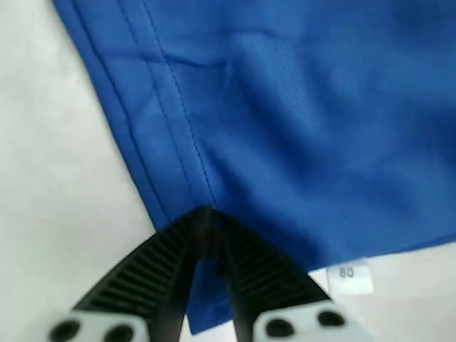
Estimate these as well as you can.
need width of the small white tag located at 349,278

Width-wise, the small white tag located at 349,278 comes in at 1.7 centimeters.

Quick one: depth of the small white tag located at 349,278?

In this image, the depth of the small white tag located at 349,278 is roughly 13.5 centimeters.

